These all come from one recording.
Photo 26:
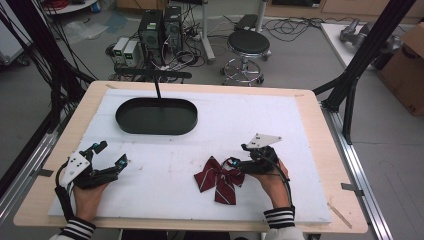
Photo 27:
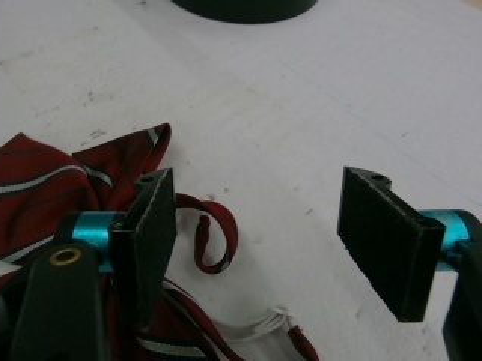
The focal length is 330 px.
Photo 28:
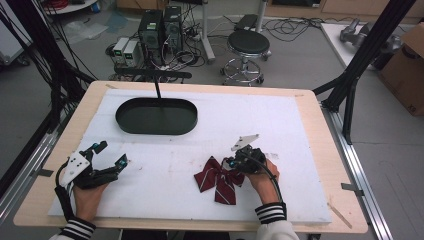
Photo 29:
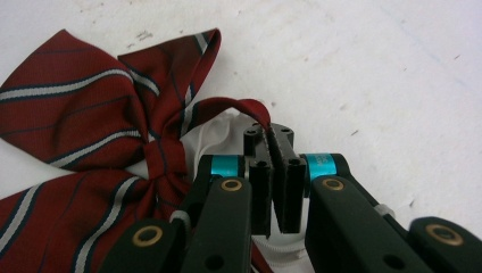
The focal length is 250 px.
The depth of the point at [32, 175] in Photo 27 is 6.3 inches.
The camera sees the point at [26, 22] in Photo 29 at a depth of 5.5 inches.
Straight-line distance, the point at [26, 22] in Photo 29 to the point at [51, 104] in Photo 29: 2.5 inches.
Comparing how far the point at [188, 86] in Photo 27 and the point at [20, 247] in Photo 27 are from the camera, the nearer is the point at [20, 247] in Photo 27.
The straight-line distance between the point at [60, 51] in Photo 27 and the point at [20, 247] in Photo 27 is 6.0 inches.
